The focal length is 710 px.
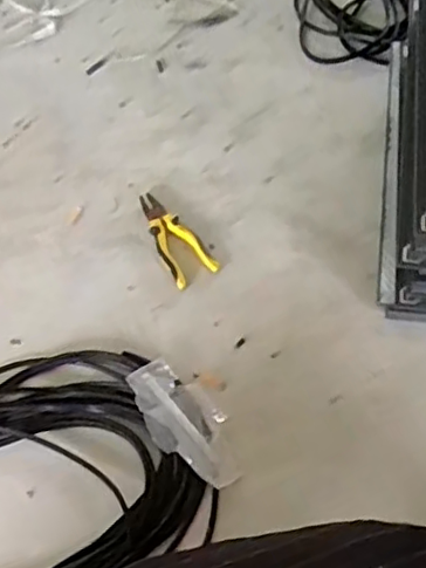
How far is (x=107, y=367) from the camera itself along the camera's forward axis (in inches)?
40.27

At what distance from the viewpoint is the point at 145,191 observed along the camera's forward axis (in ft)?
3.983

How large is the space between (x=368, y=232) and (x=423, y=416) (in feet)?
1.057

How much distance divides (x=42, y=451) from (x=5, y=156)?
0.529m

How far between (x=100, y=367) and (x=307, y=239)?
1.268ft

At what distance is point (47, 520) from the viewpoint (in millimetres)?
918

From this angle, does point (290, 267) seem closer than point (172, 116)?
Yes

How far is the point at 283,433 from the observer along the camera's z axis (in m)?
0.970

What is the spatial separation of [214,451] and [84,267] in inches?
14.34

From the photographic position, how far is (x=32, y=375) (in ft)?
3.353

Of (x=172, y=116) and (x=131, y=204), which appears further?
(x=172, y=116)

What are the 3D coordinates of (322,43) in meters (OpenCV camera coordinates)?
(0.207, -0.439, 1.398)

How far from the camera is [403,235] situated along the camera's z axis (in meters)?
0.945

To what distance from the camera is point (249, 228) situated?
46.25 inches

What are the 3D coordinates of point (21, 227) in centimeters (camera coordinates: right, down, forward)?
(-30.0, -8.3, 116.6)

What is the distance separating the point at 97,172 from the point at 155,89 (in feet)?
0.699

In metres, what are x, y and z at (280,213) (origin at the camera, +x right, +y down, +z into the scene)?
(0.111, -0.110, 1.184)

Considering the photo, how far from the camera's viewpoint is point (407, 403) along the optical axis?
981 mm

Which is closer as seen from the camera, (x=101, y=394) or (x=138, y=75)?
(x=101, y=394)

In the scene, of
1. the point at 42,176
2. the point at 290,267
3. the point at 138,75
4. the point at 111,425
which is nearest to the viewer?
the point at 111,425

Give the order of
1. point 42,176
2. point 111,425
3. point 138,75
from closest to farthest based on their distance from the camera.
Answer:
point 111,425, point 42,176, point 138,75

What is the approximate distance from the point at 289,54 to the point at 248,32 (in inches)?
3.65

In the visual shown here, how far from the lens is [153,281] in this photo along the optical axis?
1.109m
